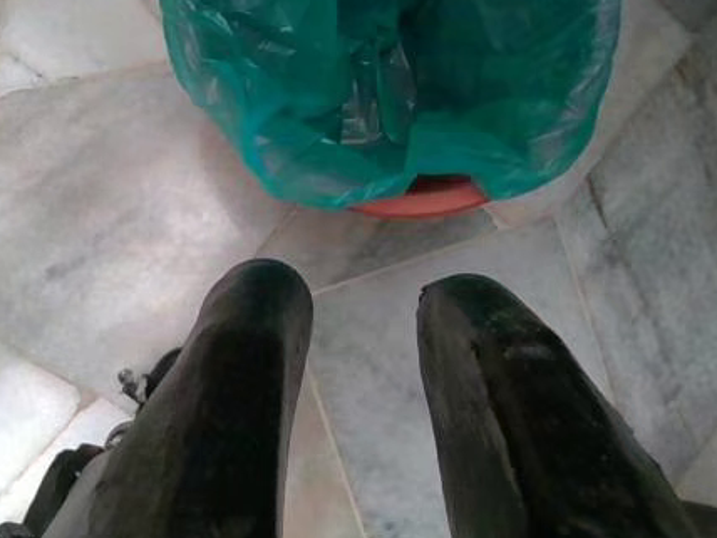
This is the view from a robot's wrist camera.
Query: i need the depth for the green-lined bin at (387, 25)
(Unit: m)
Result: 0.599m
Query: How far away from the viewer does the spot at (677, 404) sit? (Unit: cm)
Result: 72.6cm
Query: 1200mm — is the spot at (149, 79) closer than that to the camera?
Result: yes
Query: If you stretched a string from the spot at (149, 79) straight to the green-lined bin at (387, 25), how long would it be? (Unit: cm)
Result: 22.7cm
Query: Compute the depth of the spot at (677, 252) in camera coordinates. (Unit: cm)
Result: 72.2cm
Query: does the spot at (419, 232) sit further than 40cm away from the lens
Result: yes
